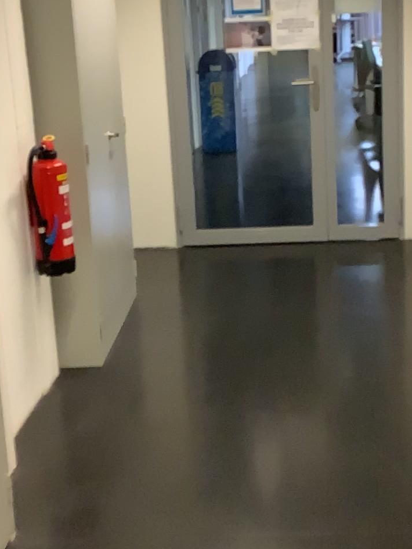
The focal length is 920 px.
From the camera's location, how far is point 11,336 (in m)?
3.51

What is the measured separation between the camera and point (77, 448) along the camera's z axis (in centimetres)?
340

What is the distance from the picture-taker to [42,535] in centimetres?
290

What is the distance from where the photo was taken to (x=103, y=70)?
3.98 meters

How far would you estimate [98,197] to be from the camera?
158 inches

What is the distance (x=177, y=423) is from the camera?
356 cm

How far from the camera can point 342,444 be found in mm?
3304
